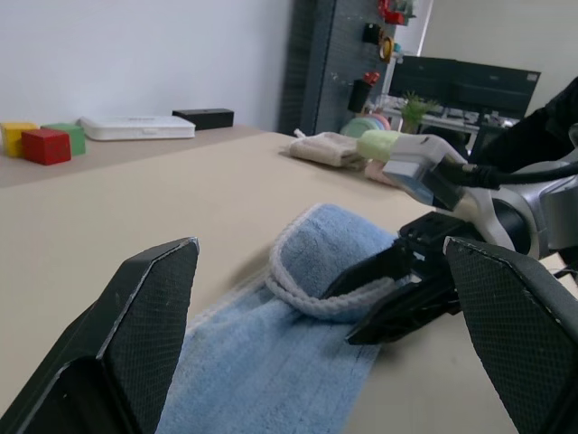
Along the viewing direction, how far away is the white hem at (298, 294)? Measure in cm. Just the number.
24.8

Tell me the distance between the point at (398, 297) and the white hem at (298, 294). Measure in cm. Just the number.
6.7

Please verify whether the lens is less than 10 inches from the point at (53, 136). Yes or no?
no

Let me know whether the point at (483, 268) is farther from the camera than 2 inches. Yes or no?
yes

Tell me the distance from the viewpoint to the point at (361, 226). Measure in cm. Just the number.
32.2

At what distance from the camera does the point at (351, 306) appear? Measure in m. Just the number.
0.241

